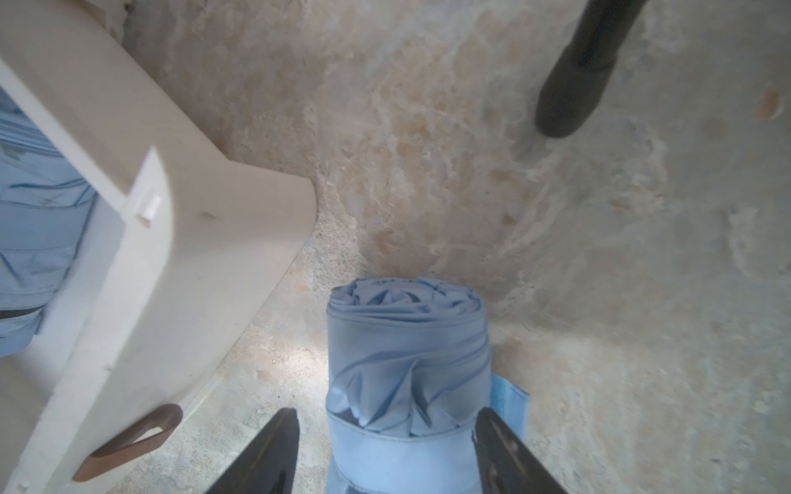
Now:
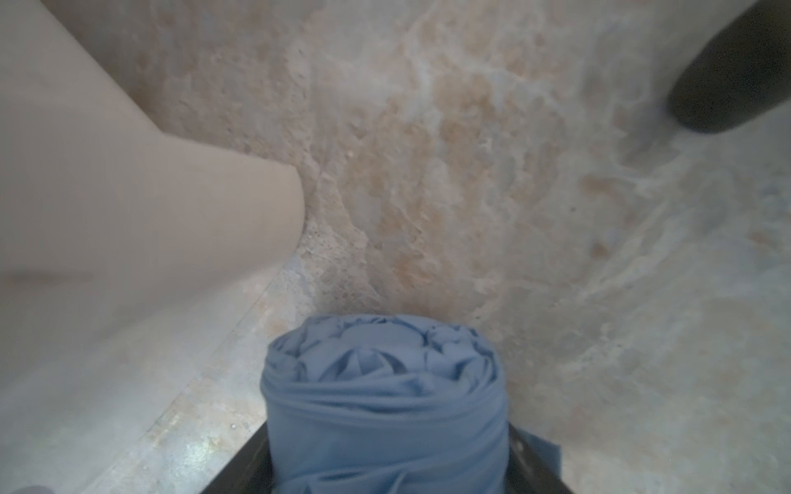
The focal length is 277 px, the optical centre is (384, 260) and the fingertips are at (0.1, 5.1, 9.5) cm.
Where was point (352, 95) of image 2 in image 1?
[342, 132]
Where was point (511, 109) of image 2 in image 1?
[440, 132]
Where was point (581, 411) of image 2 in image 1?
[513, 338]
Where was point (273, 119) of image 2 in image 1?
[296, 151]
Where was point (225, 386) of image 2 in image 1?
[268, 331]
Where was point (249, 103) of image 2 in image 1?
[282, 142]
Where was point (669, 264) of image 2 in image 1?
[557, 226]
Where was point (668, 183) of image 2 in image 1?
[547, 171]
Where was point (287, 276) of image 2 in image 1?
[307, 250]
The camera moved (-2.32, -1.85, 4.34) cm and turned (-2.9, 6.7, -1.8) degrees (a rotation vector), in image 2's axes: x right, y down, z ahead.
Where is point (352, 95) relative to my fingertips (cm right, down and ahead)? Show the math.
In image 1: (342, 132)
Lens distortion: small
With the camera's turn undone = (342, 132) rotated by (2.9, -6.7, 1.8) degrees = (311, 109)
Disparity in x = 311 − 352 = -41 px
Pixels from centre = 311 − 384 = -73 px
Depth = (focal length × move right − pixels from centre × move ahead) / disparity = (277 × (-2.32) − (-73) × 4.34) / (-41) = (-642.64 − (-316.82)) / (-41) = -325.82 / (-41) = 7.9 cm
Right of the camera ≈ -0.9 cm
Down from the camera ≈ -4.4 cm
Offset = (right, down, depth) − fingertips = (-0.9, -4.4, 7.9) − (0.1, 5.1, 9.5) = (-1.0, -9.5, -1.6) cm
Between the fingers? no
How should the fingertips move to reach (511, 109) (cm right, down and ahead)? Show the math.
In image 1: (440, 132)
Lens distortion: small
With the camera's turn undone = (440, 132) rotated by (2.9, -6.7, 1.8) degrees = (412, 118)
Disparity in x = 412 − 511 = -99 px
Pixels from centre = 412 − 384 = 28 px
Depth = (focal length × move right − pixels from centre × move ahead) / disparity = (277 × (-2.32) − 28 × 4.34) / (-99) = (-642.64 − 121.52) / (-99) = -764.16 / (-99) = 7.7 cm
Right of the camera ≈ 3.6 cm
Down from the camera ≈ -3.9 cm
Offset = (right, down, depth) − fingertips = (3.6, -3.9, 7.7) − (0.1, 5.1, 9.5) = (3.5, -9.0, -1.8) cm
Between the fingers? no
